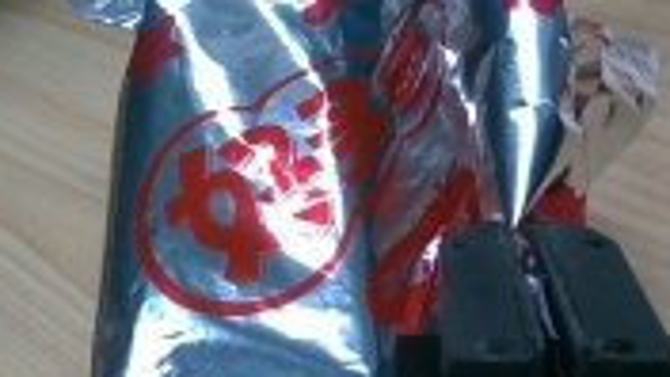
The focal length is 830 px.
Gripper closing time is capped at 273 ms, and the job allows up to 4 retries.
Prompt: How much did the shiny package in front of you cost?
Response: I can't tell its price from the photo.

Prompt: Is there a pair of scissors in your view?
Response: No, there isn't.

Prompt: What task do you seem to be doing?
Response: I seem to be gripping or picking up a shiny wrapper with red markings.

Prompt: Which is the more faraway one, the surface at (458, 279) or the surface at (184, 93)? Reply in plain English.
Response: The surface at (184, 93), I'd say.

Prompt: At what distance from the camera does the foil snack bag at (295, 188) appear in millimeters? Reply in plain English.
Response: 129 millimetres from the camera.

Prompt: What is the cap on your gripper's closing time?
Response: 273 ms

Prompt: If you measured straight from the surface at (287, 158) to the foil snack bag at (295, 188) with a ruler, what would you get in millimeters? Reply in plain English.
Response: My estimate is 6 millimetres.

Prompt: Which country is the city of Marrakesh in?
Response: Morocco

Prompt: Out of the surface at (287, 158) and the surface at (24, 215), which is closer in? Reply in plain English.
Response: The surface at (287, 158) is nearer.

